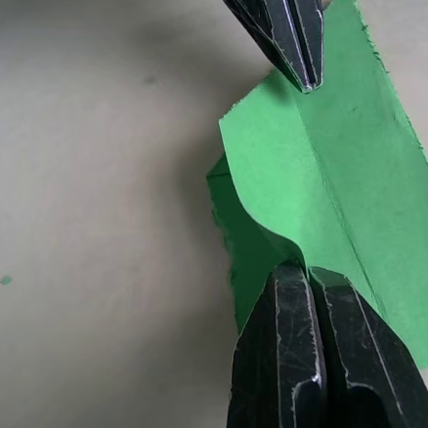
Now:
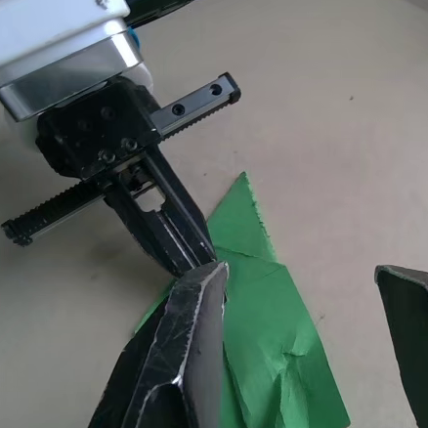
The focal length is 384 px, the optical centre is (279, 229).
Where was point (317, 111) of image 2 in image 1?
out of view
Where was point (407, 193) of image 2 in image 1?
out of view
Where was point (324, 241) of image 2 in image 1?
out of view
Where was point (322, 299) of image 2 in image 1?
out of view
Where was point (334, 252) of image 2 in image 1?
out of view
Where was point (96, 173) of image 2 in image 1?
out of view
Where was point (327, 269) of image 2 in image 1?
out of view
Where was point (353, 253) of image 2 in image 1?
out of view
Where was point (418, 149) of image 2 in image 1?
out of view
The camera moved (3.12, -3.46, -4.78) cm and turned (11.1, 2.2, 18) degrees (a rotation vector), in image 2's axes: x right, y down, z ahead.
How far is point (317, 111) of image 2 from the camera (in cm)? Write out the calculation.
Same point in image 1: out of view, so can't triangulate
Depth by eye ≈ 24.3 cm
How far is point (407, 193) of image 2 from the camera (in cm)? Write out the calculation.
Same point in image 1: out of view, so can't triangulate
Depth by eye ≈ 19.8 cm
